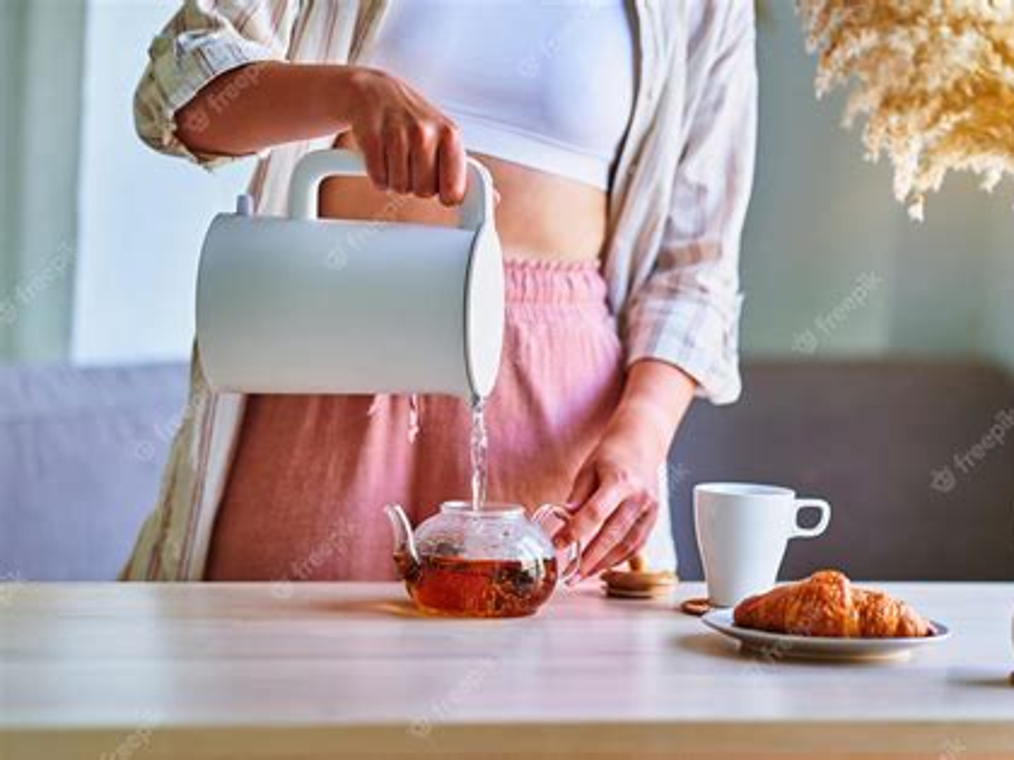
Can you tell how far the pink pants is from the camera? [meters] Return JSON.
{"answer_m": 2.13}
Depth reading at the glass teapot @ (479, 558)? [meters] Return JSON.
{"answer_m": 1.86}
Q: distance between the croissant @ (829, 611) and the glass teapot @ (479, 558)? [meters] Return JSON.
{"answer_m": 0.30}
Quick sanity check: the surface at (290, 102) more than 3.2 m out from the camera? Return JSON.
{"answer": false}
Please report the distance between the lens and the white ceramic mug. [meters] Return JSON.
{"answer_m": 1.93}
